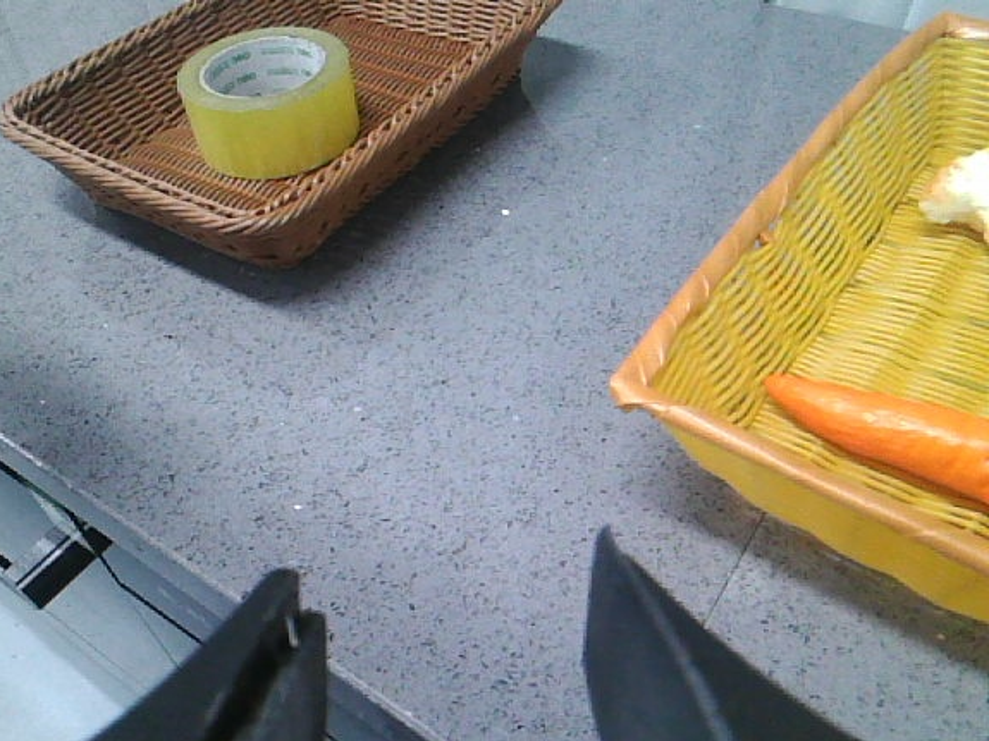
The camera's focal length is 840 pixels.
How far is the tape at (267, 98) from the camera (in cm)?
53.4
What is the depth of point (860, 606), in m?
0.34
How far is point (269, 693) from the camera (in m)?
0.09
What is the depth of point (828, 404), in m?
0.36
